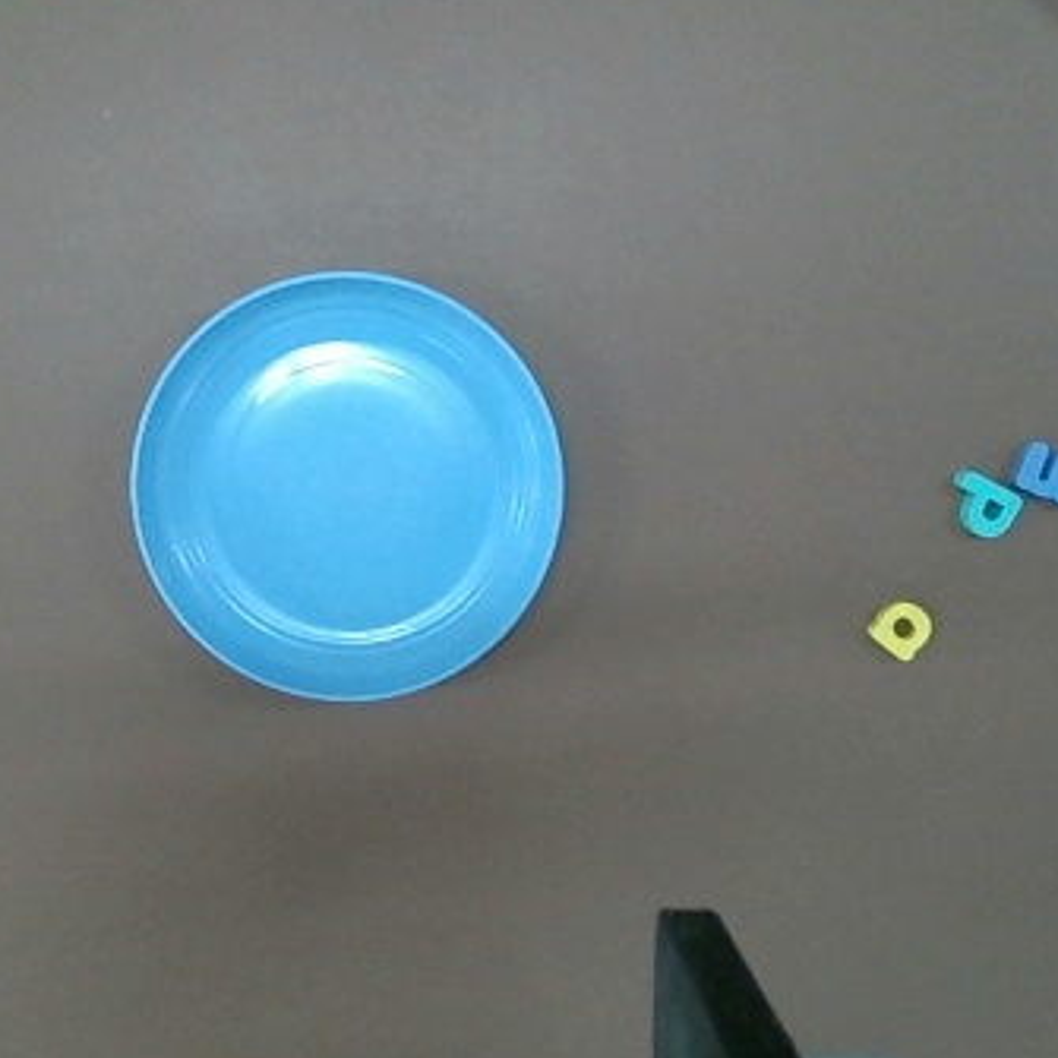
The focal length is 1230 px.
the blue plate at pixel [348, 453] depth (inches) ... 23
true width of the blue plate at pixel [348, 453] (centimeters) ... 20
